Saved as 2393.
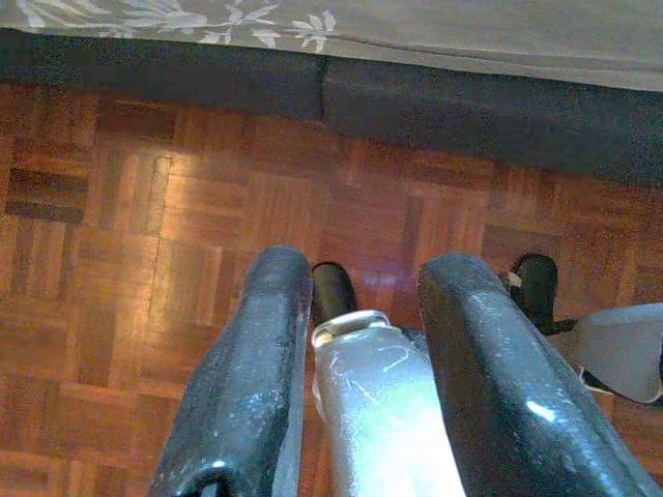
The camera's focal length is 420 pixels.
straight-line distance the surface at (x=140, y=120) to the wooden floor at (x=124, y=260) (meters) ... 0.23
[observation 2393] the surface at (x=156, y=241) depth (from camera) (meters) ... 0.68
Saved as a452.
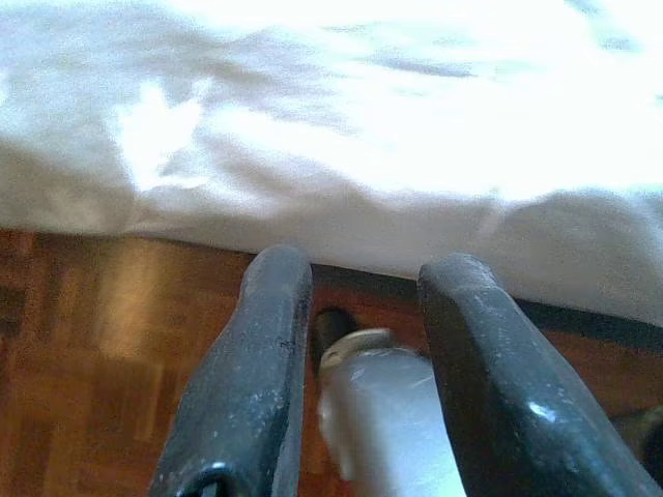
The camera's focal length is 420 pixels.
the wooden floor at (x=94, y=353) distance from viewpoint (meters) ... 0.69
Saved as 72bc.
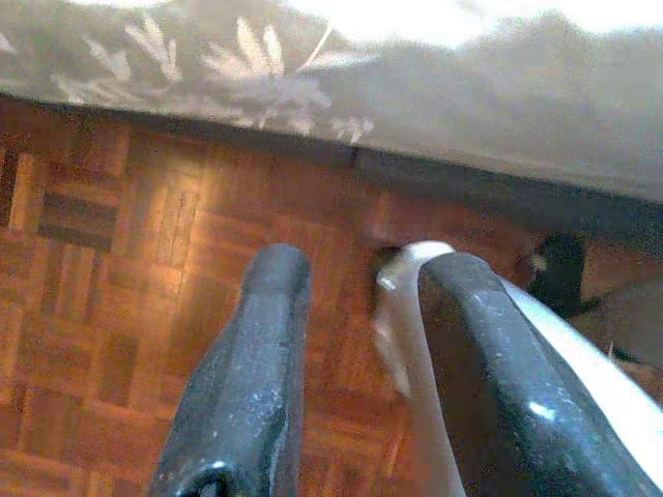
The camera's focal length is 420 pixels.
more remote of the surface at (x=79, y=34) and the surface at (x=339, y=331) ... surface at (x=339, y=331)
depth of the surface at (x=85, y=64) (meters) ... 0.30
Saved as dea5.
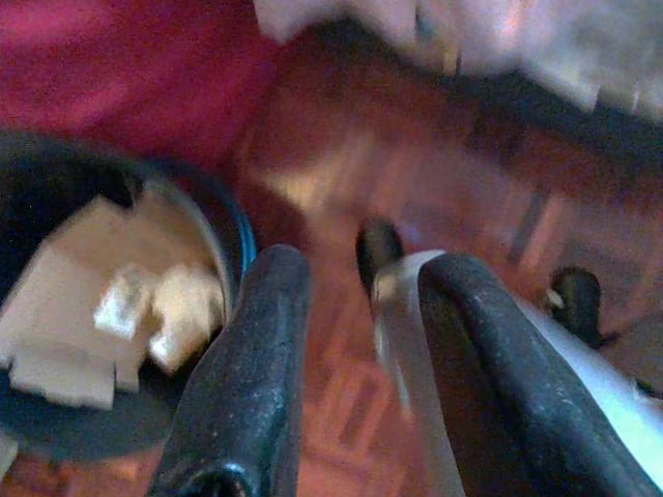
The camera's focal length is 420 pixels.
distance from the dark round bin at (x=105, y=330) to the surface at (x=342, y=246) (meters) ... 0.34
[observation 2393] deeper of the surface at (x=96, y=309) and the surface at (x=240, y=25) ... surface at (x=96, y=309)
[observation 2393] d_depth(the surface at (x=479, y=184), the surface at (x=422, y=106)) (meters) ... 0.26
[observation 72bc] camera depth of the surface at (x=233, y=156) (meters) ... 0.66
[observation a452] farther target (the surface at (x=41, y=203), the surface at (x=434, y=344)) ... surface at (x=41, y=203)
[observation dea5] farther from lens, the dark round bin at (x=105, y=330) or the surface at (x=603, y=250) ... surface at (x=603, y=250)
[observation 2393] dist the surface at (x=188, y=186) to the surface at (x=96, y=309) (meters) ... 0.25
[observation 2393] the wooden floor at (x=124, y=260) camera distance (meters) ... 0.68
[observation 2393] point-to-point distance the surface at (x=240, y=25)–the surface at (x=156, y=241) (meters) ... 0.43
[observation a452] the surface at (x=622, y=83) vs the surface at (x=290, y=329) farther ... surface at (x=622, y=83)
